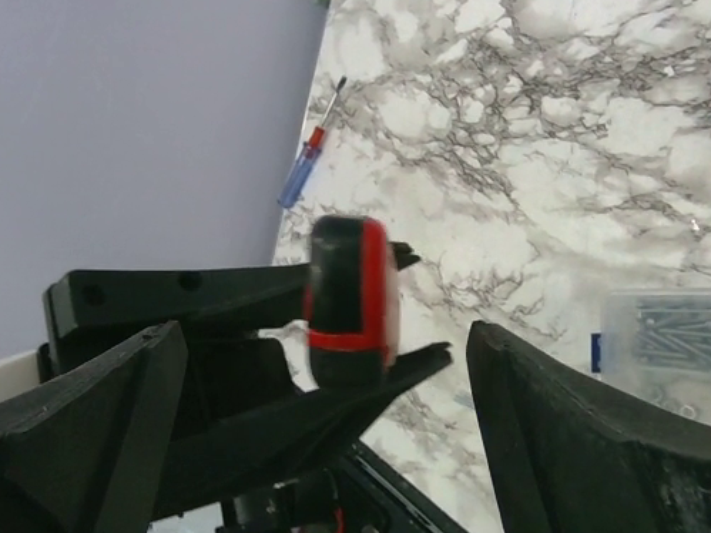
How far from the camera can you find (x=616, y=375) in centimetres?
39.7

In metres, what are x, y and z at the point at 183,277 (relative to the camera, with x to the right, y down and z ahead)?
(-0.062, 0.004, 0.198)

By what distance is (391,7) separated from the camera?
2.066ft

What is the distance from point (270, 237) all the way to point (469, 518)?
0.491 m

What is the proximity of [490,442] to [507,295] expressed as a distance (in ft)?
1.194

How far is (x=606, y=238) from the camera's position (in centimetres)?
41.4

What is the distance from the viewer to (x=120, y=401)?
10.8cm

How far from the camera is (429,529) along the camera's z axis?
522 mm

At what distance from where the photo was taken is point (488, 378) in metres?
0.128

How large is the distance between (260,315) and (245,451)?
0.051 meters

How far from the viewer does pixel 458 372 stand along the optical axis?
1.681 feet

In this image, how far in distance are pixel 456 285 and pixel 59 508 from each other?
46.0cm

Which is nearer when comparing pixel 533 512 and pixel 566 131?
pixel 533 512

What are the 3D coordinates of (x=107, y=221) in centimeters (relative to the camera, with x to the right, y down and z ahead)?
(-31.2, -5.7, 69.4)

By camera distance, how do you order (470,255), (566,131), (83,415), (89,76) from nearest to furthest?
(83,415), (566,131), (470,255), (89,76)

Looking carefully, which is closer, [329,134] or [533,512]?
[533,512]

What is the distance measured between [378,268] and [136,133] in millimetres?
664

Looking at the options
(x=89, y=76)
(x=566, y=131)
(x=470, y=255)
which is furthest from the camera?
(x=89, y=76)

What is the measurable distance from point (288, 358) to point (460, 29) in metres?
0.441

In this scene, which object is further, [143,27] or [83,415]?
[143,27]

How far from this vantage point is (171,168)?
72.3cm

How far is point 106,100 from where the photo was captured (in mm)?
656

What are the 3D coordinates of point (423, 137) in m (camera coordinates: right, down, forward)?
(0.070, -0.132, 0.571)
